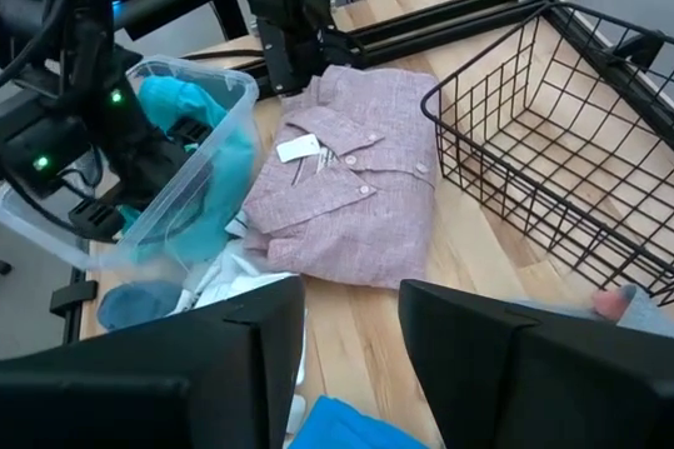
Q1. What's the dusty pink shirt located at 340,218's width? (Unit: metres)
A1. About 0.197 m, judging by the image.

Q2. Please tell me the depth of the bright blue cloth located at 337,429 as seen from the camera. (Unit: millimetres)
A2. Roughly 369 mm from the viewpoint.

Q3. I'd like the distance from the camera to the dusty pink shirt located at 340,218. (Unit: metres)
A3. About 0.427 m from the camera.

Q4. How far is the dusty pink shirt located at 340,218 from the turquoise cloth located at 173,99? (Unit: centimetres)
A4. Straight line: 25.2 cm.

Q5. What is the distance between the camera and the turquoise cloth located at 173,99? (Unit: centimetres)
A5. The turquoise cloth located at 173,99 sits about 48.7 cm away.

